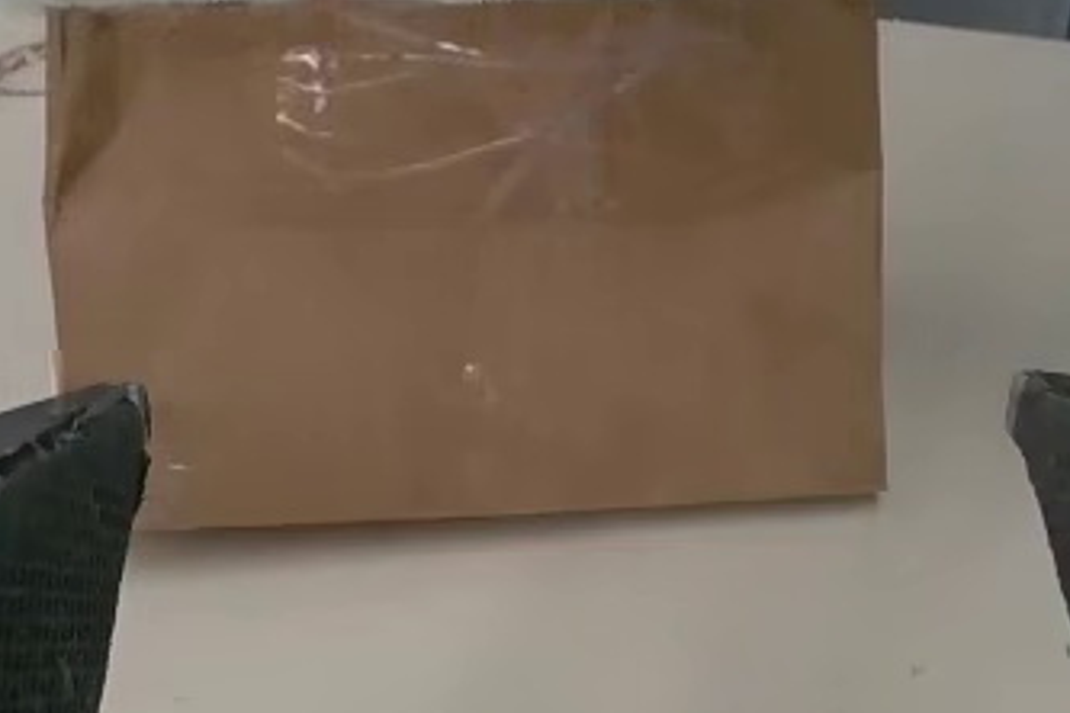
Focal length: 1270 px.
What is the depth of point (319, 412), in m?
0.296
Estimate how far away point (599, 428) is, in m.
0.306
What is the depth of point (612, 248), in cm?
30.1
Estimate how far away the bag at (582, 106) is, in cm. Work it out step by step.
Real span ≈ 19.0 cm
Edges: (50, 123), (875, 98)
Apparent span = sqrt((875 - 50)^2 + (123 - 98)^2) = 825 px
Depth = focal length * real span / apparent span = 1270 * 19.0 / 825 = 29.2 cm
